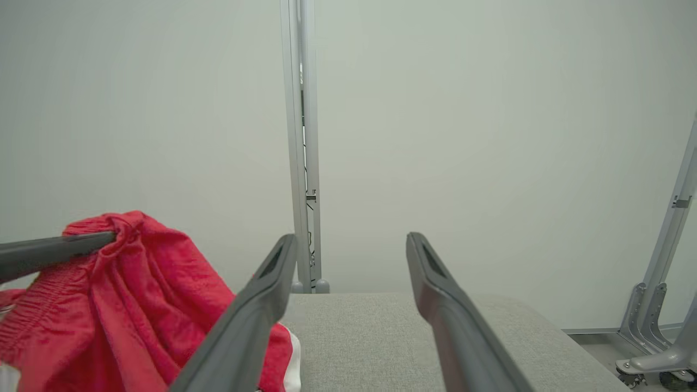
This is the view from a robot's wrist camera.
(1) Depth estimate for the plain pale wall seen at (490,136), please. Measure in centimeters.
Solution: approximately 65.1 centimeters
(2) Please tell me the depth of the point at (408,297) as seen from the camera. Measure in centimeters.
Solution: approximately 46.1 centimeters
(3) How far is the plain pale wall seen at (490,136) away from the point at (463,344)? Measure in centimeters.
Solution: approximately 70.8 centimeters
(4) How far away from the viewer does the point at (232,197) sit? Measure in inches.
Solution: approximately 27.1 inches
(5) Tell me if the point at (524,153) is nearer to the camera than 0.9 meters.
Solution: yes
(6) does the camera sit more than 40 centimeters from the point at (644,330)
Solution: yes
